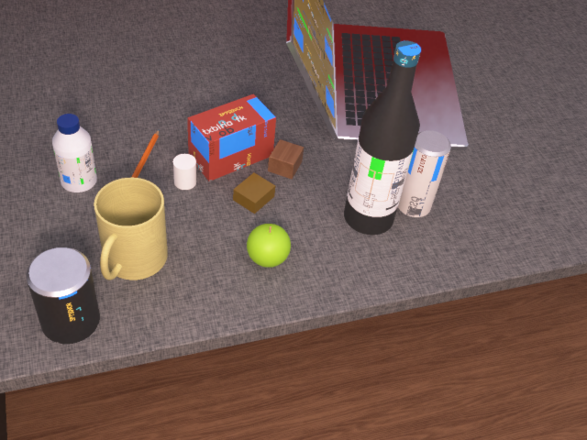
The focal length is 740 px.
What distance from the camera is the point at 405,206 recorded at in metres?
1.109

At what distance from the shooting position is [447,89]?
51.95 inches

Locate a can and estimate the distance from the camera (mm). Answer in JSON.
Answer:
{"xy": [424, 173], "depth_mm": 1050}

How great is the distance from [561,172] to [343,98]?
1.242 feet

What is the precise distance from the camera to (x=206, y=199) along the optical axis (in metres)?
1.113

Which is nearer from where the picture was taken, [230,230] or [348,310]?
[348,310]

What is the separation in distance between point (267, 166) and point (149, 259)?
0.276m

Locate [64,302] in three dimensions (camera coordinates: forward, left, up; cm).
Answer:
(85.9, 26.7, -9.6)

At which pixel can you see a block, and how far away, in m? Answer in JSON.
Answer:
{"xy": [254, 192], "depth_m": 1.097}

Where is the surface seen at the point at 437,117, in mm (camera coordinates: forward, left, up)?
(1265, -245, 173)

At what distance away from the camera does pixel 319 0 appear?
1.353 meters

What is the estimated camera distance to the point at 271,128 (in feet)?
3.739

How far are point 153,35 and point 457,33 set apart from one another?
0.587 metres

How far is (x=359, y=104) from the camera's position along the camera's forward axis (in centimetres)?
127.0

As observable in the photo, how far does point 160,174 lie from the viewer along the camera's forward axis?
1140 mm

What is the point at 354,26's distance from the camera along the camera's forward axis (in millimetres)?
1428

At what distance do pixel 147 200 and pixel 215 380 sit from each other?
3.076 ft

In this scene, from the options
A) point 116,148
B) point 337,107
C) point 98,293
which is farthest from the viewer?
point 337,107

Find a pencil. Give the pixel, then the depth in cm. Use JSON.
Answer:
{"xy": [145, 155], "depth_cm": 115.3}

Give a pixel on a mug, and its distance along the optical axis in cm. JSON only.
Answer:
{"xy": [134, 242], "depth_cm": 94.6}

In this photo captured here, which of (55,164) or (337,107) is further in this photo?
(337,107)
